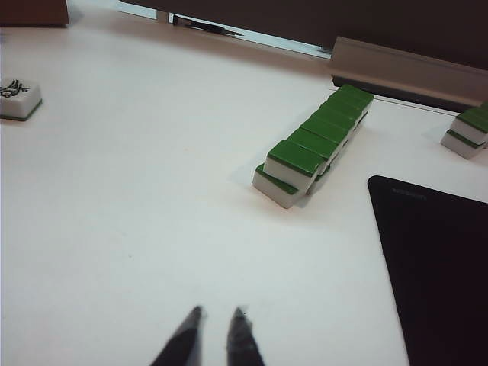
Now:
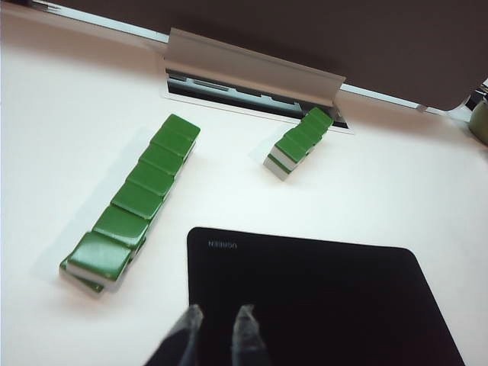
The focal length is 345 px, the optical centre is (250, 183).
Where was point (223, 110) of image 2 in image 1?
[390, 103]
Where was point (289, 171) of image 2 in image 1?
[476, 145]
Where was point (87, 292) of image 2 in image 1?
[277, 202]
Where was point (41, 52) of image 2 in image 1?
[232, 57]
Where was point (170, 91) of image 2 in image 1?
[335, 85]
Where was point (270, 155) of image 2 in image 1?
[450, 131]
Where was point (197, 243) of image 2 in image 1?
[380, 188]
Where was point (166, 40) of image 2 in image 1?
[330, 57]
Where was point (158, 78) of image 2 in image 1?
[325, 78]
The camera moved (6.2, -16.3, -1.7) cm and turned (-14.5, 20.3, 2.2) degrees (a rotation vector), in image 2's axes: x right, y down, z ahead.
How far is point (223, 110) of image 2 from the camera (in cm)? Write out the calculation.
Match in image 1: (390, 103)
Lens distortion: small
Without the rotation = (390, 103) rotated by (14.5, -20.3, -2.2) degrees = (262, 9)
Disparity in y = 9 - 110 = -101 px
Pixels from centre = 9 - 183 = -174 px
Depth = (focal length × move down - pixels from centre × move ahead) / disparity = (345 × (-16.3) - (-174) × (-1.7)) / (-101) = (-5623.5 - 295.8) / (-101) = -5919.3 / (-101) = 58.6 cm
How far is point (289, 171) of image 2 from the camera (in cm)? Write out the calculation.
Match in image 1: (476, 145)
Lens distortion: small
Without the rotation = (476, 145) rotated by (14.5, -20.3, -2.2) degrees = (334, 58)
Disparity in y = 58 - 171 = -113 px
Pixels from centre = 58 - 183 = -125 px
Depth = (focal length × move down - pixels from centre × move ahead) / disparity = (345 × (-16.3) - (-125) × (-1.7)) / (-113) = (-5623.5 - 212.5) / (-113) = -5836 / (-113) = 51.6 cm
